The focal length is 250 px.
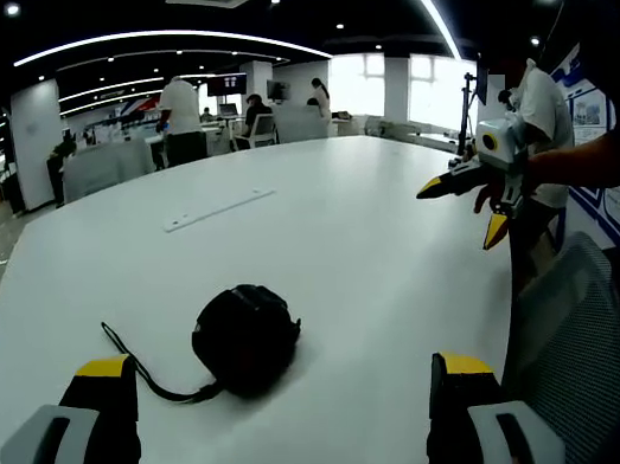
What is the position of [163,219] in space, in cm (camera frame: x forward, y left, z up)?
(48.9, 32.4, 2.8)

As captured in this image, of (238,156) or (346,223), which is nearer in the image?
(346,223)

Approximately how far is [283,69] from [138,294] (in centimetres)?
797.2

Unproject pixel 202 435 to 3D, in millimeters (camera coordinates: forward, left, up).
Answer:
(143, 86, -168)

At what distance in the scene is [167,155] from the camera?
265.2 cm

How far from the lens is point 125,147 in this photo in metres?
0.893

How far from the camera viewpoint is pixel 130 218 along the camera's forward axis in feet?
1.628

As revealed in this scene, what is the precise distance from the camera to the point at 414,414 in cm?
16.6

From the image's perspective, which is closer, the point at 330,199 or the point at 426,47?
the point at 330,199

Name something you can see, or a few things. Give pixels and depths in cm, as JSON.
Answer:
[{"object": "tape measure", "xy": [245, 337], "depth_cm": 16.3}]

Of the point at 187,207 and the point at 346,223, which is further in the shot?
the point at 187,207

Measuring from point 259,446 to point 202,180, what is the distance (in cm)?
76.0

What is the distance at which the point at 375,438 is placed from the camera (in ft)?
0.492

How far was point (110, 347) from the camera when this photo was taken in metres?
0.198

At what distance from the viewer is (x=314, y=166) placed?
2.976ft

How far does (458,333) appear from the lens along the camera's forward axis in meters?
0.247

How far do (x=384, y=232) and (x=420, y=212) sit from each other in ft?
0.526

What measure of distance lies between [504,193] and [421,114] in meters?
5.612
